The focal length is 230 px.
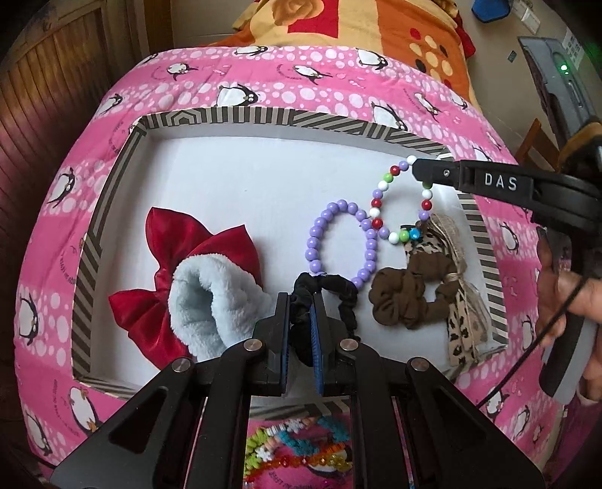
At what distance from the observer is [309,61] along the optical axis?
265 mm

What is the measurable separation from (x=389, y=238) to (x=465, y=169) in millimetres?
95

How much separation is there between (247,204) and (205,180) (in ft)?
0.145

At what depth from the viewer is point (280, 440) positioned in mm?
106

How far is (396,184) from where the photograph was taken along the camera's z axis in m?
0.212

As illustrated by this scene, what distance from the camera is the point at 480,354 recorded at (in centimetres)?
12.6

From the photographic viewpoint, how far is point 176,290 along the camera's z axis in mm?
90

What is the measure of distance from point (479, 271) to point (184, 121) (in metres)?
0.314

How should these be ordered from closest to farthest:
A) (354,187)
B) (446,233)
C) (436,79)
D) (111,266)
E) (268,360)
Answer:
(268,360) → (111,266) → (446,233) → (354,187) → (436,79)

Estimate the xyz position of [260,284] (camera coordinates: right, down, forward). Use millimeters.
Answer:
(-24, 25, 151)

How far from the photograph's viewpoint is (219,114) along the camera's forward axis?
6.96 inches

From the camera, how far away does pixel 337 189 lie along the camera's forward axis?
0.196m

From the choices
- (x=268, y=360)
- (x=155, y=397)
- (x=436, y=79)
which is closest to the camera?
(x=155, y=397)

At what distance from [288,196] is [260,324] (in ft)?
0.384

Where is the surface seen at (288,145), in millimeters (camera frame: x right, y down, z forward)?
(-9, -97, 207)

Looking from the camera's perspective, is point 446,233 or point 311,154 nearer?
point 446,233

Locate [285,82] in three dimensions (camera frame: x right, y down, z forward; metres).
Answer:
(-0.016, -0.209, 0.242)

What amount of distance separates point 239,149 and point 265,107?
45 mm

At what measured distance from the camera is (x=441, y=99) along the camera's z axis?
286 mm

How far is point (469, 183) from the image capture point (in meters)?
0.096

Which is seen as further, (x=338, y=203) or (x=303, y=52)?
(x=303, y=52)

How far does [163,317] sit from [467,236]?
26.9 cm
